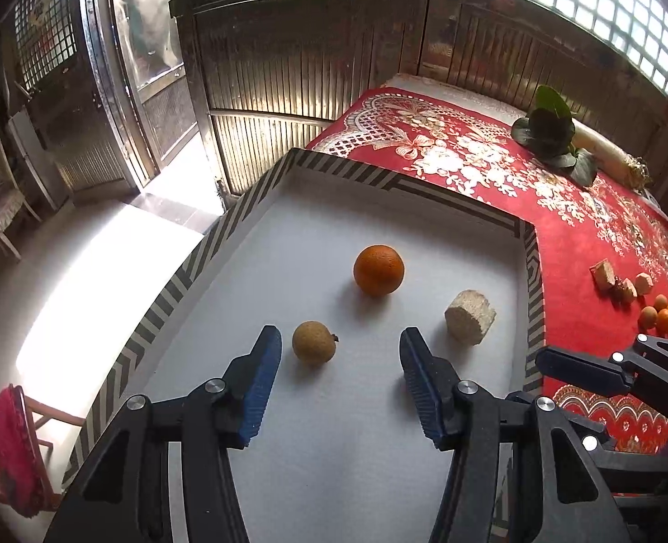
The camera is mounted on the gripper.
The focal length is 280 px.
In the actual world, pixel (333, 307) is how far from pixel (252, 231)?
3.6 inches
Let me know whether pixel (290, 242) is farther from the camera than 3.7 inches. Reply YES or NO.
YES
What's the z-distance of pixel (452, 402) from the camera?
2.9 inches
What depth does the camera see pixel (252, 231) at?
8.6 inches
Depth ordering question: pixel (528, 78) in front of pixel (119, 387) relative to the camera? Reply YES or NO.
NO
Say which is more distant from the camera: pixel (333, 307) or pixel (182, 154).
pixel (182, 154)
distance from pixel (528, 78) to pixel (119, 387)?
33.4 inches
